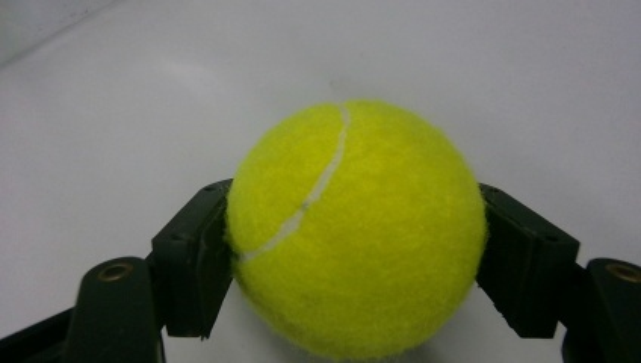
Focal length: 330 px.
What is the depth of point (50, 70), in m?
0.154
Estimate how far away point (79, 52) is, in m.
0.157
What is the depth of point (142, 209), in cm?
12.8
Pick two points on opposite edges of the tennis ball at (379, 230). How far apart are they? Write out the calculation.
True size ~ 5.9 cm
Edges: (229, 230), (484, 230)
Apparent size = 484 - 229 = 255 px
